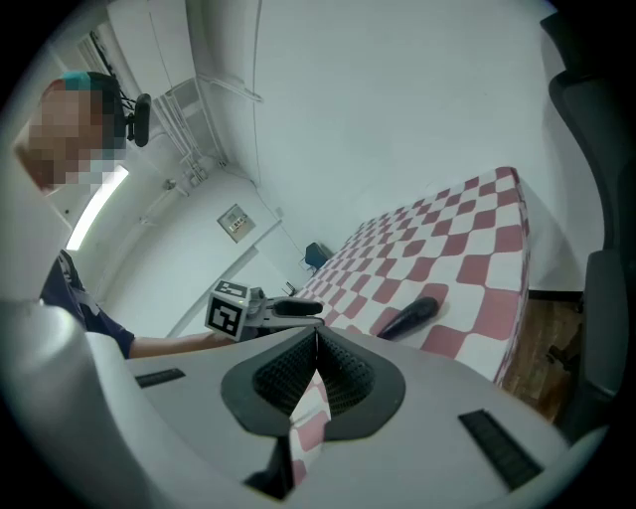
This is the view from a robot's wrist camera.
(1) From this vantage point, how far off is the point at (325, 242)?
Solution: 2084mm
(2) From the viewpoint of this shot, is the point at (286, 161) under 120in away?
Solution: yes
